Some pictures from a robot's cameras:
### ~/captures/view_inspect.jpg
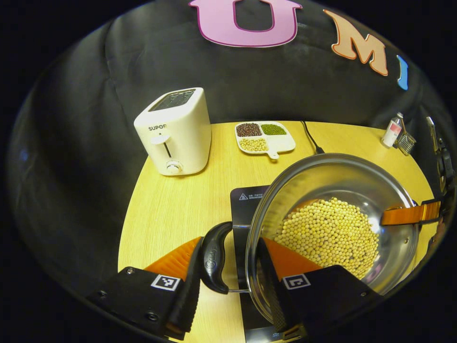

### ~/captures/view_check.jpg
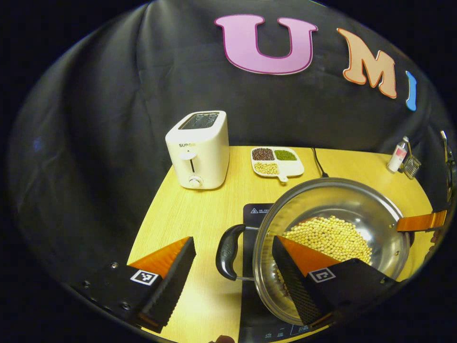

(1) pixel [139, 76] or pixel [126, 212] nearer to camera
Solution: pixel [139, 76]
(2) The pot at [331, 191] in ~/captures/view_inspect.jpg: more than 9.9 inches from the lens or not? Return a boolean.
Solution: False
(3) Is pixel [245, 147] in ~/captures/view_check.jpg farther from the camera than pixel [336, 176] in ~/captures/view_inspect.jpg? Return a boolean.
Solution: True
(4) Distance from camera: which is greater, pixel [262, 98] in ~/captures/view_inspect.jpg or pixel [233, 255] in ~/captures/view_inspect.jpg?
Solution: pixel [262, 98] in ~/captures/view_inspect.jpg
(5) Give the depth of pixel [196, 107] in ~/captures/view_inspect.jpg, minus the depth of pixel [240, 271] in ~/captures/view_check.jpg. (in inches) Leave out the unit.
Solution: 2.2
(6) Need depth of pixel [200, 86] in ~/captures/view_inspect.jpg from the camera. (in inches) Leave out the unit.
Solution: 14.4
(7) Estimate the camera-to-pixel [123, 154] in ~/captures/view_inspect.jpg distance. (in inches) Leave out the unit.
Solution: 17.3
